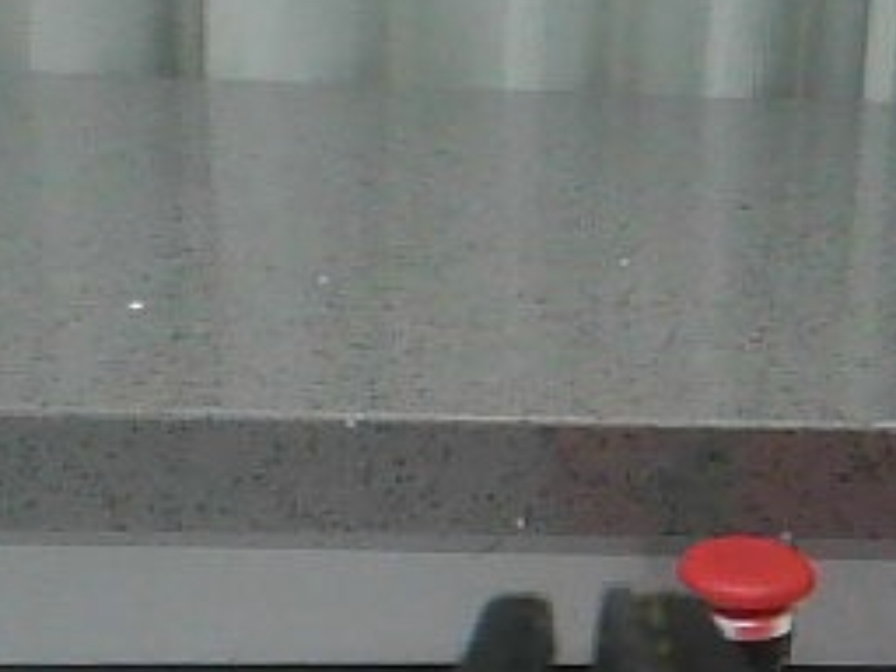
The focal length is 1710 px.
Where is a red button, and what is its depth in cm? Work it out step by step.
Position in the image: (736, 572)
Opposite edges: (680, 575), (817, 575)
Size in the image = 817 - 680 = 137 px
True size ≈ 3.8 cm
Depth = focal length · true size / size in the image = 1710 · 3.8 / 137 = 47.4 cm
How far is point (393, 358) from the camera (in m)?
0.58
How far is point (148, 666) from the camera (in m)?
0.56
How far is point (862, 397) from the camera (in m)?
0.56
